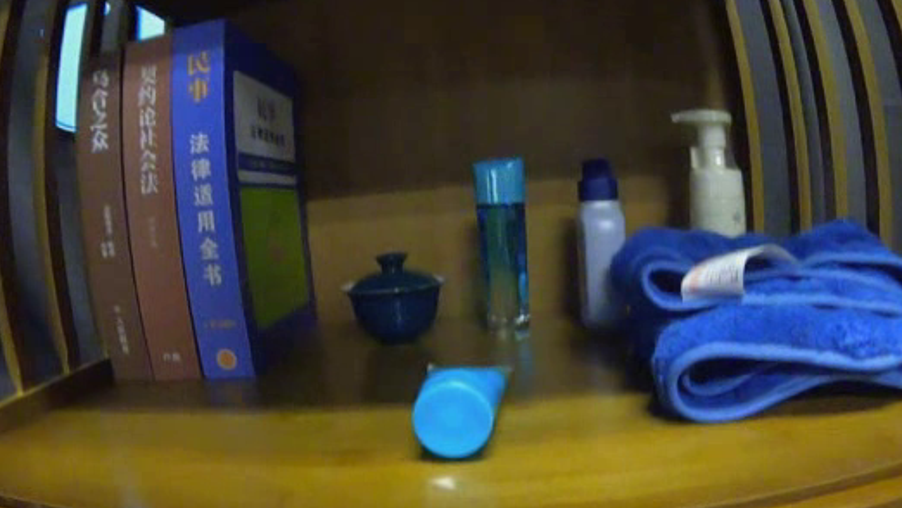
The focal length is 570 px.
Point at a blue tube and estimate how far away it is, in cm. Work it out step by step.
Location: (460, 412)
Edges: (412, 414), (496, 414)
Size in pixels = 496 - 412 = 84 px
Physical size ~ 3.3 cm
Depth = focal length * physical size / size in pixels = 570 * 3.3 / 84 = 22.4 cm
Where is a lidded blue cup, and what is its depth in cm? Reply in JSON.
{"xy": [394, 299], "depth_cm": 38.5}
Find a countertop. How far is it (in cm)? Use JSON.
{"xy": [322, 470], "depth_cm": 21.0}
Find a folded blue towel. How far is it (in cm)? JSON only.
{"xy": [797, 315], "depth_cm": 21.1}
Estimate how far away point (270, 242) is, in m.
0.389
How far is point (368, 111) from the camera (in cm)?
45.8
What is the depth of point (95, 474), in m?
0.199
